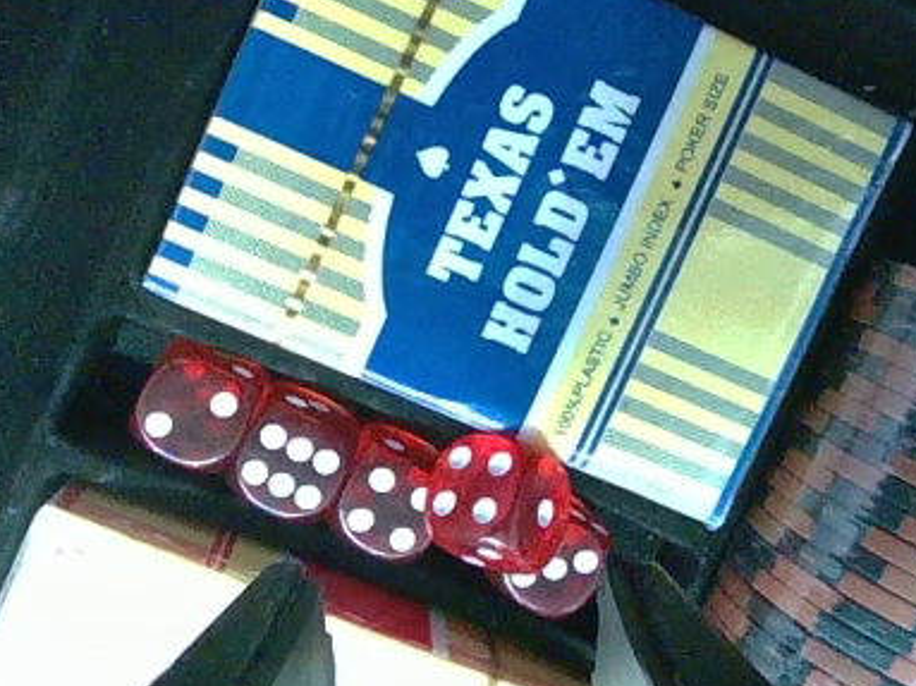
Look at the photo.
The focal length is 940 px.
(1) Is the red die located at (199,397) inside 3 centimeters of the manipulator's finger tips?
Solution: no
